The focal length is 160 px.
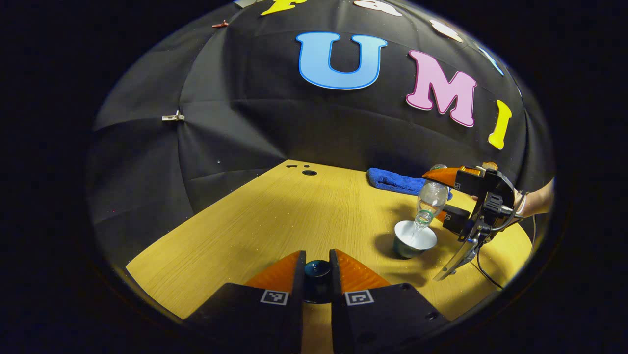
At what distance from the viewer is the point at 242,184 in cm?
69.3

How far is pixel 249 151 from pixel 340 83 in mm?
487

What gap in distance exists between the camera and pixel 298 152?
0.66 metres

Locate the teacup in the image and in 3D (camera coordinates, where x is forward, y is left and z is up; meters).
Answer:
[415,241], at (0.195, -0.163, -0.109)

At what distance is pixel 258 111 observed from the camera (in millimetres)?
566

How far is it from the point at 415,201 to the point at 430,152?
26.2 cm

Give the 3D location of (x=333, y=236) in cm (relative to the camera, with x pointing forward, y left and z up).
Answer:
(25.4, -3.5, -10.9)

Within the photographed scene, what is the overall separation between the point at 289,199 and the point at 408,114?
1.717 ft

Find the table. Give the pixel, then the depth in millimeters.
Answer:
(294, 211), 319 millimeters

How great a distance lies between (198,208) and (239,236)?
55.4cm

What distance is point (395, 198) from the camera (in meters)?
0.43

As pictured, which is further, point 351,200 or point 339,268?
point 351,200

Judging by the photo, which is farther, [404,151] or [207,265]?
[404,151]

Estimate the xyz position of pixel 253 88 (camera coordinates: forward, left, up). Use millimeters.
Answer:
(509, 249, 435)

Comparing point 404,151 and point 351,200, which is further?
point 404,151

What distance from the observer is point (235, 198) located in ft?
1.10

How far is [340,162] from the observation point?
63.8cm

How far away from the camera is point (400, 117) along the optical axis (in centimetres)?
46.4

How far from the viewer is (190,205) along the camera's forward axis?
0.55 metres
